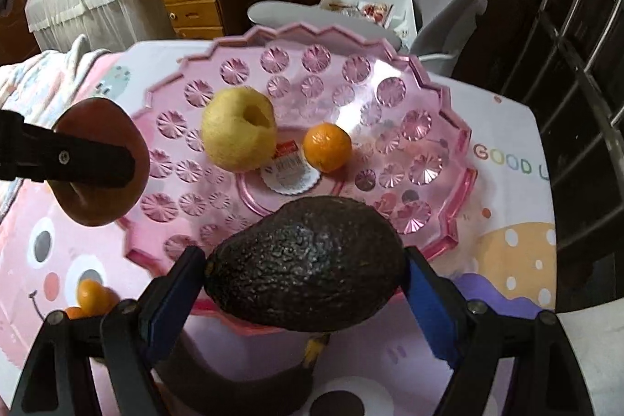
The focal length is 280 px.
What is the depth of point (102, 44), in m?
1.25
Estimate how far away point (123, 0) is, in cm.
98.2
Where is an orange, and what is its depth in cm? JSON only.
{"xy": [327, 145], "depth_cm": 21.8}
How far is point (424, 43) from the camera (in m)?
0.40
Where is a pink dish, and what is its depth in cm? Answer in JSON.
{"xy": [408, 168], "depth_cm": 21.0}
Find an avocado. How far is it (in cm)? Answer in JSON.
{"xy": [324, 262], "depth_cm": 8.8}
